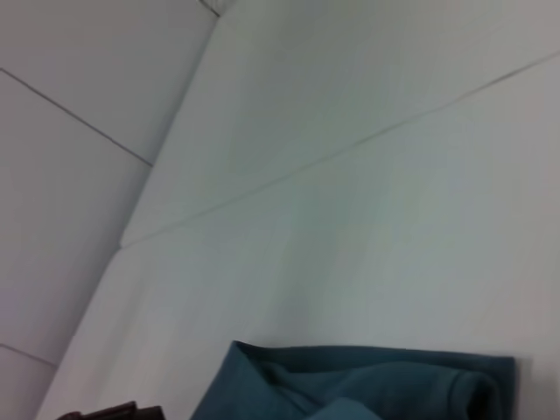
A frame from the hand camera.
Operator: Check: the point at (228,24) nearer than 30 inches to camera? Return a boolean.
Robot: False
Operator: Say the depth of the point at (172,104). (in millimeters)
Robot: 1078
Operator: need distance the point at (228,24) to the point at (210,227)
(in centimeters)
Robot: 58.7
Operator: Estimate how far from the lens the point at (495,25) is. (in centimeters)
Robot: 41.7
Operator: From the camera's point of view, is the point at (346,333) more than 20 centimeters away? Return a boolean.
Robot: True
